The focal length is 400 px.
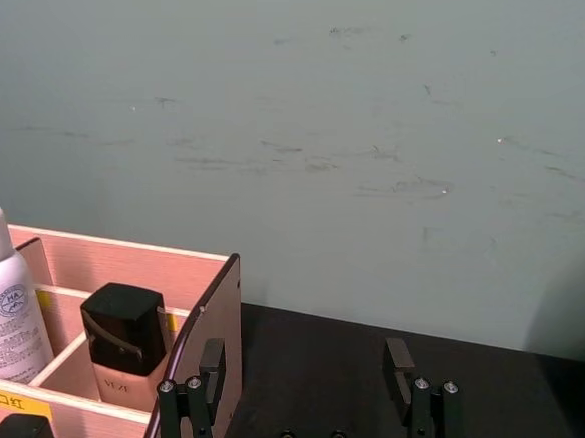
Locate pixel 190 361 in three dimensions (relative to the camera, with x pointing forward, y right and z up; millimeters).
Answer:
(210, -55, -77)

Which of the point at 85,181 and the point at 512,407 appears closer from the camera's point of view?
the point at 512,407

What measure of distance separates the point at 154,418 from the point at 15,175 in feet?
1.395

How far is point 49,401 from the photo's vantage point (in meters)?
0.199

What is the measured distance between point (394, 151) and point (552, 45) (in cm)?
14.1

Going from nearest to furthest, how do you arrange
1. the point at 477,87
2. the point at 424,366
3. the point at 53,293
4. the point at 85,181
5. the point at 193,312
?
1. the point at 193,312
2. the point at 53,293
3. the point at 477,87
4. the point at 424,366
5. the point at 85,181

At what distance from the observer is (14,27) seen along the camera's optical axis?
395 mm

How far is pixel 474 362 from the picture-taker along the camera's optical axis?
0.380 m

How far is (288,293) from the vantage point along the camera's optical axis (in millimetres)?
449

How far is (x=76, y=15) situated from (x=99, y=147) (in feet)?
0.423

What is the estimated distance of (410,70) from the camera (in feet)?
1.095

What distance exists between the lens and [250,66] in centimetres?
36.0

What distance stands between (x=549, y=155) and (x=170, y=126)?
1.152 ft

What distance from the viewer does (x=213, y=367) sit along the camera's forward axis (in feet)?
0.471

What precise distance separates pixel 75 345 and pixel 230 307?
0.099m

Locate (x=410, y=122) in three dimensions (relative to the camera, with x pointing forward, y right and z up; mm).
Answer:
(351, 104, 85)

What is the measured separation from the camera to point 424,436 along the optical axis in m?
0.117

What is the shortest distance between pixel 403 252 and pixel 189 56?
28.1 centimetres

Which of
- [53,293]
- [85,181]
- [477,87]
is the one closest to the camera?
[53,293]

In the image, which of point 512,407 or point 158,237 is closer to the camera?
point 512,407

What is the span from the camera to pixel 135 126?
40.9cm

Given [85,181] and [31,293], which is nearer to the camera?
[31,293]

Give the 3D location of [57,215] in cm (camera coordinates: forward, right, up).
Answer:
(48.0, -29.0, 0.4)
